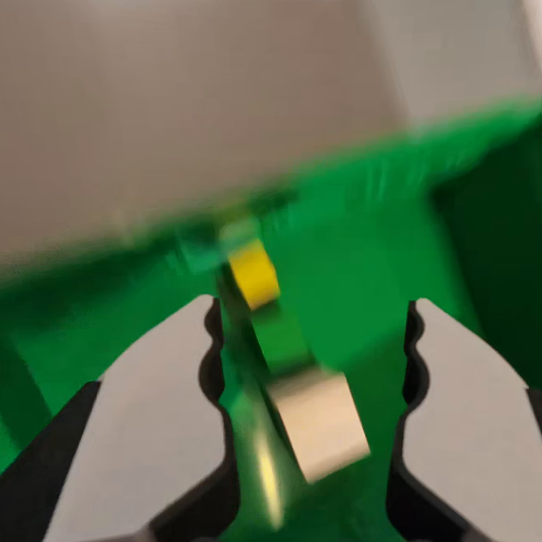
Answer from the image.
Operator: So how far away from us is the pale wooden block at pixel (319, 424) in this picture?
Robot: 0.206 m
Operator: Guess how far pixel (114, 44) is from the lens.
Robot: 0.251 m
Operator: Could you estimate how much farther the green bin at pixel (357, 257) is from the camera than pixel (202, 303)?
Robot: 0.145 m
